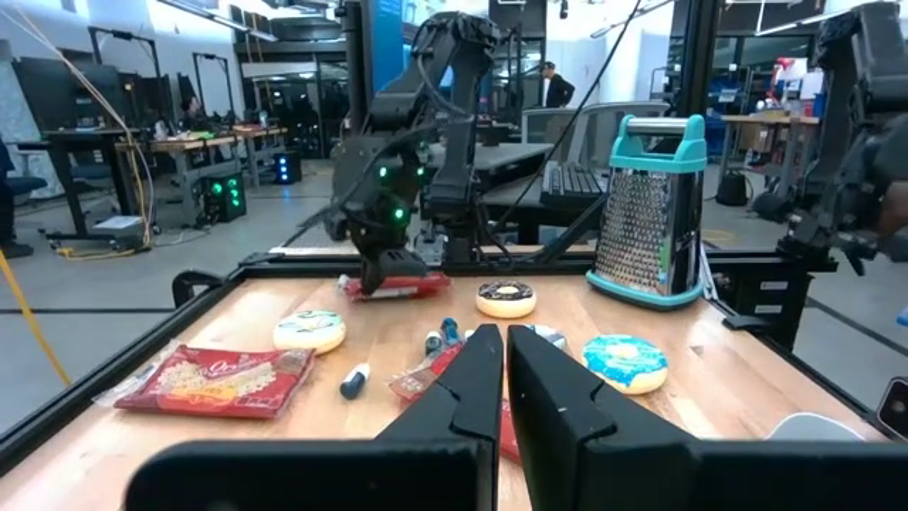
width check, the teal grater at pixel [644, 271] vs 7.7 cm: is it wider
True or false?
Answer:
true
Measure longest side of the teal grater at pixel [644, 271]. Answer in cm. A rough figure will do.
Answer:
25 cm
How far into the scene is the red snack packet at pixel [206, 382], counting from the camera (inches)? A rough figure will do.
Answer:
18 in
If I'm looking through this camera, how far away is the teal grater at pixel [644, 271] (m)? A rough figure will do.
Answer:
0.63 m
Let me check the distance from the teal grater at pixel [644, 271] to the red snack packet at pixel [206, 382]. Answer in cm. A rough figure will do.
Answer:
55 cm
